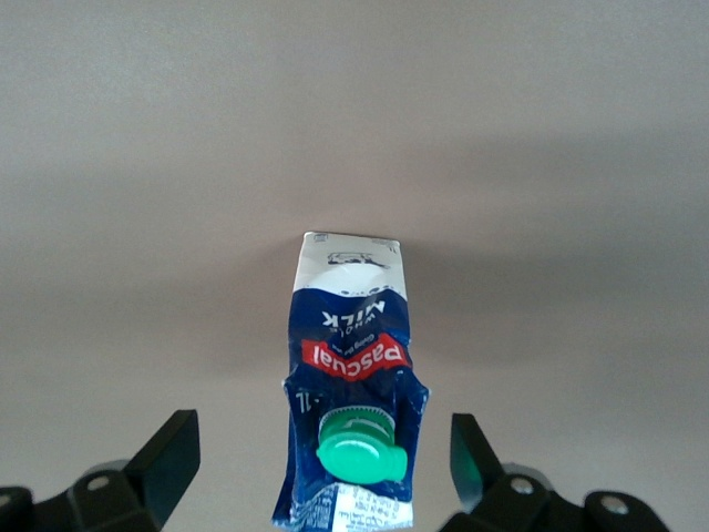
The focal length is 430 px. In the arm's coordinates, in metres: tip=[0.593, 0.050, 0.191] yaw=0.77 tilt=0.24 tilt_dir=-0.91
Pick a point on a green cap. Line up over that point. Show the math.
Green cap: at (358, 451)
Spot straight below the gripper: (329, 423)
Gap right in the picture ≈ 0.011 m
Gap up in the picture ≈ -0.009 m
Picture right, in the arm's axes = (cos(yaw), sin(yaw)) = (cos(0.77), sin(0.77)) = (0.718, 0.696)
Picture up, in the arm's axes = (-sin(yaw), cos(yaw)) = (-0.696, 0.718)
Move = gap right × picture right + gap up × picture up = 0.011 × (0.718, 0.696) + (-0.009) × (-0.696, 0.718) = (0.014, 0.001) m
Goal = tip + move = (0.593, 0.050) + (0.014, 0.001) = (0.607, 0.051) m
Length of the move = √(0.014² + 0.001²) = 0.014 m
Lined up before the move (within 0.02 m)? 0.014 < 0.02, so yes
